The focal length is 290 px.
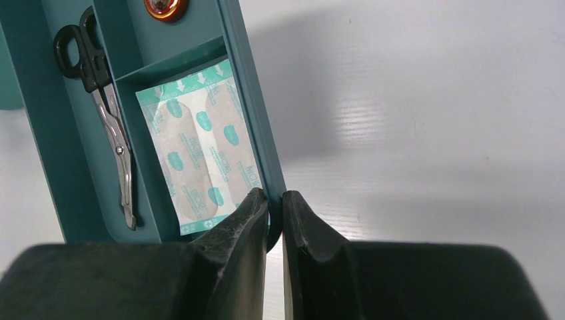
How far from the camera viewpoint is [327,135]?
29.2 cm

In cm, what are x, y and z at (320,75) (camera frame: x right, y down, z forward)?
(4.1, -8.5, 29.3)

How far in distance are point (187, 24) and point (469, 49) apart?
9.32 inches

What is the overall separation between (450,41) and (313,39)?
0.412 feet

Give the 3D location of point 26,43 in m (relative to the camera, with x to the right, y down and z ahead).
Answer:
(-0.167, -0.076, 0.187)

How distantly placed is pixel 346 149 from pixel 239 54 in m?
0.182

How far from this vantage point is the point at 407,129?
0.268 meters

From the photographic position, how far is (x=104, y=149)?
198mm

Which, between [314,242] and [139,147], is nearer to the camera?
[314,242]

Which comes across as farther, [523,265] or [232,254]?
[523,265]

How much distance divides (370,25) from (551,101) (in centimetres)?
16.3

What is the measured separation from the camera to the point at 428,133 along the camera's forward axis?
0.863 feet

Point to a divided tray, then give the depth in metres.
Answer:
[256,127], 0.134 metres

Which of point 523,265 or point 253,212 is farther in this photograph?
point 523,265

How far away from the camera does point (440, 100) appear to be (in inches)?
10.20

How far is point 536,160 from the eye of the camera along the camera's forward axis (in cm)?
23.8

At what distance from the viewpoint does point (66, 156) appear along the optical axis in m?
0.193

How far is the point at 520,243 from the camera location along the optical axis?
0.796 feet

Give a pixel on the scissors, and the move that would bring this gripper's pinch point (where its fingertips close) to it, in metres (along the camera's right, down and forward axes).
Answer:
(110, 127), offset (-0.110, -0.039, 0.040)
